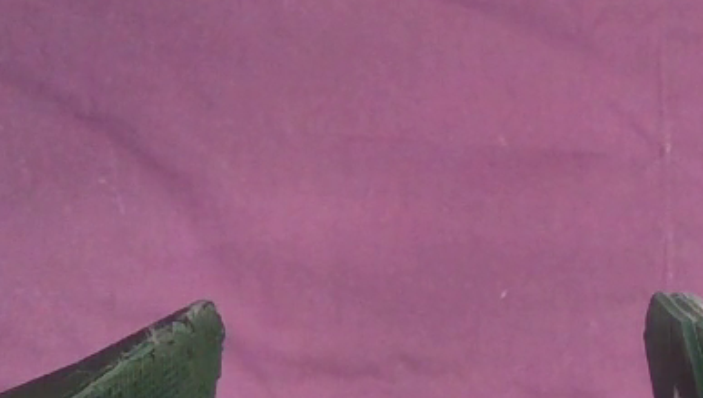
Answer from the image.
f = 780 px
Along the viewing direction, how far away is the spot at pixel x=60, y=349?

Around 11.7 in.

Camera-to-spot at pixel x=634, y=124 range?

Around 13.1 in.

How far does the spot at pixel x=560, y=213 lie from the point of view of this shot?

Around 12.8 in.

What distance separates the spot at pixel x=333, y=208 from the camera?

Around 12.3 in.

